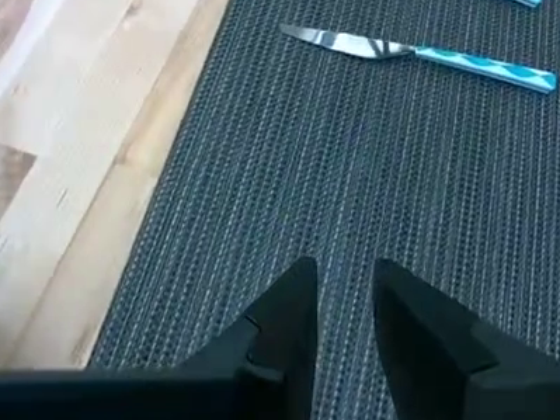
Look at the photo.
### Checking: how far is pixel (160, 212) from pixel (431, 24)? Measure in centimeters. No need to be exact. Digits only.
28

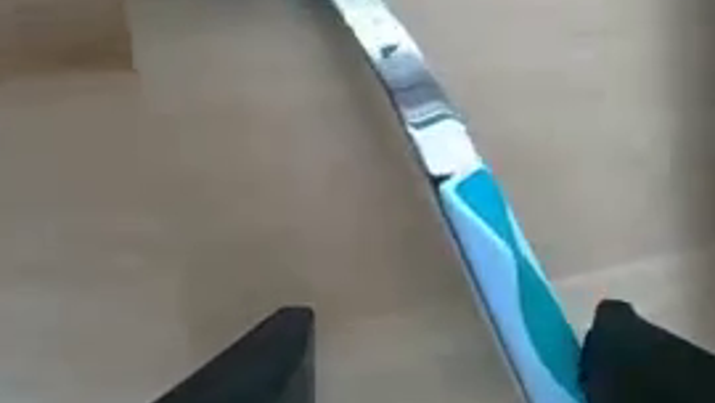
### Checking: how far is pixel (607, 353) from pixel (287, 178)? Measure in centimeters. No need to be exact. Digits only.
4

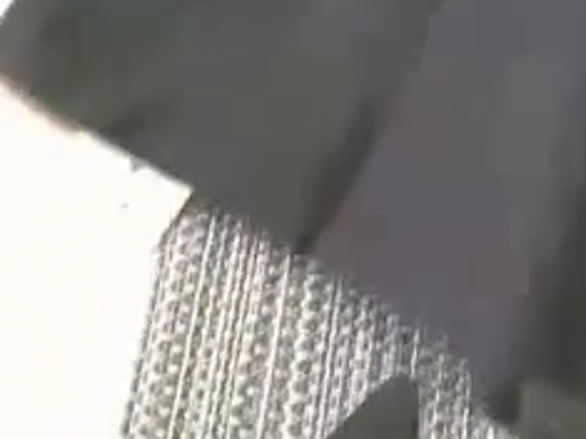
### Checking: how far is pixel (517, 340) from pixel (110, 168)? Measure in centimeters. No need to be exact. Digits only.
12

